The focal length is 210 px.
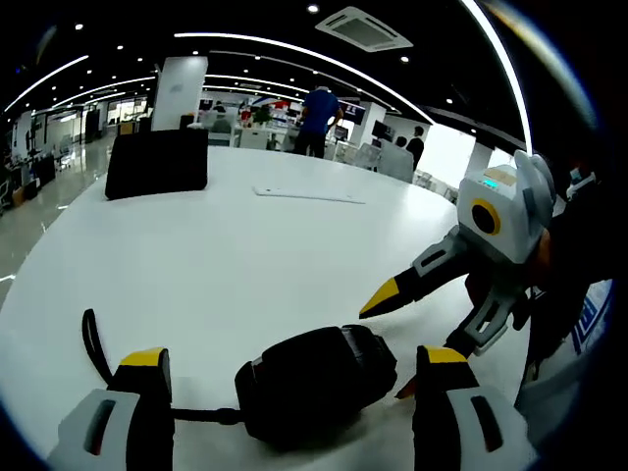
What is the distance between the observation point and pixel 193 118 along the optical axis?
401.8 cm

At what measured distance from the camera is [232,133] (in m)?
2.402

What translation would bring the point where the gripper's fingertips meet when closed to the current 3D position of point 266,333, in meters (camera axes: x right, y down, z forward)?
(-0.035, 0.014, 0.055)

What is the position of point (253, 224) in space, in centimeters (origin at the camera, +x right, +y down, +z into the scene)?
(-7.5, -4.0, 31.6)

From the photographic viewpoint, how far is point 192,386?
0.370 feet

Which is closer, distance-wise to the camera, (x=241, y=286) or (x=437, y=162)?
(x=241, y=286)

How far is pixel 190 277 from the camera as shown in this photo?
198 mm

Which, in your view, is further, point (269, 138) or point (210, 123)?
point (269, 138)

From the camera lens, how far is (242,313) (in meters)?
0.182

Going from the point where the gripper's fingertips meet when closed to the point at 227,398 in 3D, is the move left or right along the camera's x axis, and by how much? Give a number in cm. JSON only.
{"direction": "left", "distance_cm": 5.7}

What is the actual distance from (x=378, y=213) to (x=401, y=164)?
1360 millimetres

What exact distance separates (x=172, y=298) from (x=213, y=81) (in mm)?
7113

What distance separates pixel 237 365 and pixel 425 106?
668.8cm

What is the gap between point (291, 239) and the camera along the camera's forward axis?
30.5 centimetres

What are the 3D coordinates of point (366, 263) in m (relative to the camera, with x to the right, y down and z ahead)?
(0.095, 0.020, 0.300)

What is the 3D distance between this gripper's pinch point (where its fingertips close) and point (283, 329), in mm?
68

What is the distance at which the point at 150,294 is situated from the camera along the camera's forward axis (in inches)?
6.43

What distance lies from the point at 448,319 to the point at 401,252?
0.525ft

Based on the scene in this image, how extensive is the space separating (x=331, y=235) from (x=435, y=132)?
6836 millimetres

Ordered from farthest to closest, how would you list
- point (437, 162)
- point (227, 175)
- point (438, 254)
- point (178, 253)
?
1. point (437, 162)
2. point (227, 175)
3. point (178, 253)
4. point (438, 254)

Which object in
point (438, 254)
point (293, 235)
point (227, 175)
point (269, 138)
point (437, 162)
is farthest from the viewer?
point (437, 162)

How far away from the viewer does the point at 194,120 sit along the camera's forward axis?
4.058 meters

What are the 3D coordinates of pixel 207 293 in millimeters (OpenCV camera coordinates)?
(-93, 43, 188)

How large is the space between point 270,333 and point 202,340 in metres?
0.059

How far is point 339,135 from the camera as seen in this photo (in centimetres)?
360.0

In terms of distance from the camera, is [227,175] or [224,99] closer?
[227,175]

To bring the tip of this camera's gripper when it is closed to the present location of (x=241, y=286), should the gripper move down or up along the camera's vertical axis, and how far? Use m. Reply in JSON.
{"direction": "up", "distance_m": 0.021}
